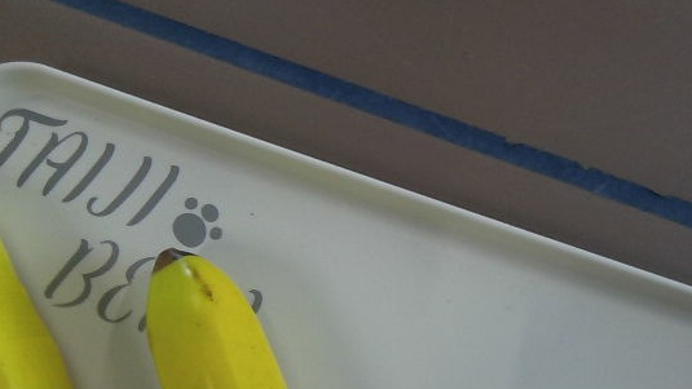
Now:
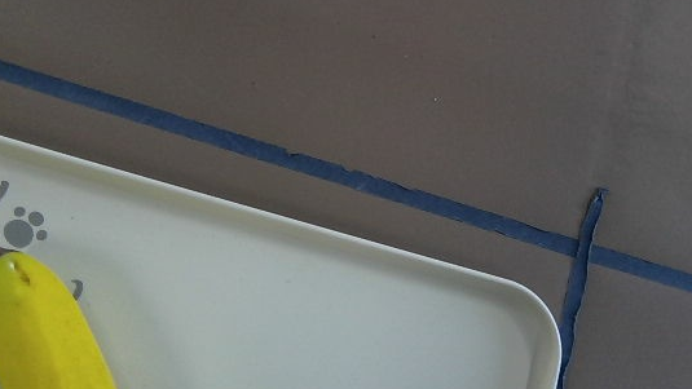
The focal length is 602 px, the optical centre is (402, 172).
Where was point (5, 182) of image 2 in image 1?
[176, 168]
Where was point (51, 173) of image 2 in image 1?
[226, 158]
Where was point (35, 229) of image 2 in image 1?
[208, 226]
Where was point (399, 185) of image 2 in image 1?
[648, 189]
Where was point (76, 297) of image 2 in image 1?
[256, 312]
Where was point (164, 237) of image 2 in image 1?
[359, 242]
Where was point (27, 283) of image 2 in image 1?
[209, 298]
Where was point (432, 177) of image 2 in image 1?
out of view
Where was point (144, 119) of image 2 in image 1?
[333, 95]
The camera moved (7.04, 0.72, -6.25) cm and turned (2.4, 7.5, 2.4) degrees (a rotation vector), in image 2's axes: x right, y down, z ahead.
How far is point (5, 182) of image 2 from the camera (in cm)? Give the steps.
Match in image 1: (176, 168)
Lens distortion: small
Without the rotation = (176, 168) rotated by (-2.4, -7.5, -2.4) degrees = (81, 206)
Parallax in x = 81 − 5 = 76 px
Pixels from centre = 81 − 402 = -321 px
Depth = (focal length × move right − pixels from centre × move ahead) / parallax = (602 × 7.04 − (-321) × (-6.25)) / 76 = (4238.08 − 2006.25) / 76 = 2231.83 / 76 = 29.4 cm
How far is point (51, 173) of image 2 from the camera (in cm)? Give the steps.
Match in image 1: (226, 158)
Lens distortion: small
Without the rotation = (226, 158) rotated by (-2.4, -7.5, -2.4) degrees = (137, 193)
Parallax in x = 137 − 51 = 86 px
Pixels from centre = 137 − 402 = -265 px
Depth = (focal length × move right − pixels from centre × move ahead) / parallax = (602 × 7.04 − (-265) × (-6.25)) / 86 = (4238.08 − 1656.25) / 86 = 2581.83 / 86 = 30.0 cm
